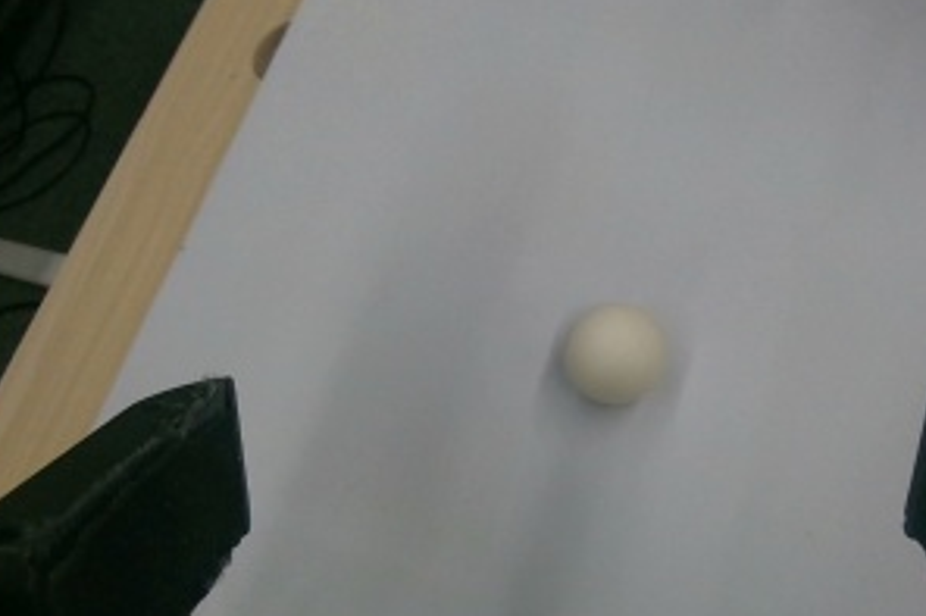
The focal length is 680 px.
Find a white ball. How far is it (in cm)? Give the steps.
Location: (614, 354)
Endpoints: (564, 356), (664, 356)
Apparent span = 664 - 564 = 100 px
Actual span ≈ 3.8 cm
Distance from the camera = focal length * actual span / apparent span = 680 * 3.8 / 100 = 25.8 cm
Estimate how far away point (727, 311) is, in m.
0.291
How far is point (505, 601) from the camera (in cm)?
27.2
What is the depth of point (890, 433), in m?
0.261
